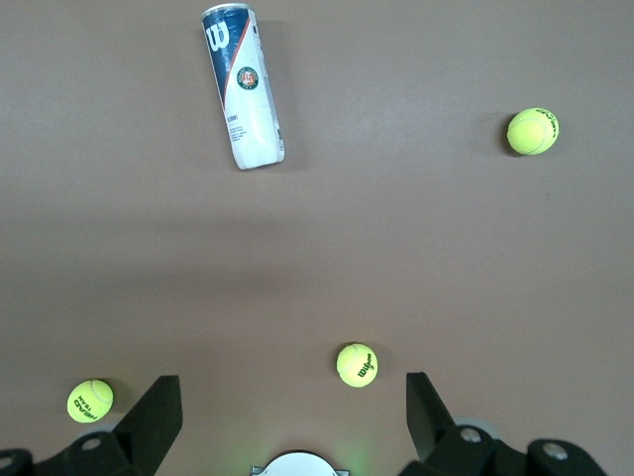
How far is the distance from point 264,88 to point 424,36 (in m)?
0.254

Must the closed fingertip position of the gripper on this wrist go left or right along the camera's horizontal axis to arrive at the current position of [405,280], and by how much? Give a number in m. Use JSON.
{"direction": "right", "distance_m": 0.156}

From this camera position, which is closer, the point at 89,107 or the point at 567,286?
the point at 89,107

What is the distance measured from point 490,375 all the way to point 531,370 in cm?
7.3

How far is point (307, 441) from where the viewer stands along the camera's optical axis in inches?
28.04

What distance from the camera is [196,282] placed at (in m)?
0.649

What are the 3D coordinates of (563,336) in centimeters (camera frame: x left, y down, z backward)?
(-42.8, 17.0, -66.7)

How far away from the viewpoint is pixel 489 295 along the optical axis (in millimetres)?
652

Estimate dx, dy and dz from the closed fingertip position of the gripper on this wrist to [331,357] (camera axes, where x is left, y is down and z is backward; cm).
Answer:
(-3.2, 14.8, -51.3)

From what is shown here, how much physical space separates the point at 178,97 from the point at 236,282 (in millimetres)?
307

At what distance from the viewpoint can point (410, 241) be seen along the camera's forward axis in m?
0.633

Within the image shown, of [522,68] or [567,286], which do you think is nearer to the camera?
[522,68]

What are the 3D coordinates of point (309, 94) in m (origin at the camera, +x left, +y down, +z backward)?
(0.015, -0.222, -0.588)

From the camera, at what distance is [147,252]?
639 mm

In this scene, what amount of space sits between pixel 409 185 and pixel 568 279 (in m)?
0.319

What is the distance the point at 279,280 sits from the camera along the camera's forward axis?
64.8cm

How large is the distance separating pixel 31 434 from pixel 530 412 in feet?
3.040

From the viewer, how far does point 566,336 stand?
66.7cm

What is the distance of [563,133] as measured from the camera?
59.6 centimetres

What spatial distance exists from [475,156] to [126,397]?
0.738m

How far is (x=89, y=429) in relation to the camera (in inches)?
27.92

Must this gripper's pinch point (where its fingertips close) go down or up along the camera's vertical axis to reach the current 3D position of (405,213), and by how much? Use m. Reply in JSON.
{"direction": "up", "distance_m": 0.102}

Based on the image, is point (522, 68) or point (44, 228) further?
point (44, 228)

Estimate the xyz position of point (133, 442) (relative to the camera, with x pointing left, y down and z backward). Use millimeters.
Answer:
(56, 61, -113)

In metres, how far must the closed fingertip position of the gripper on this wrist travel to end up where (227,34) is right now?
0.481
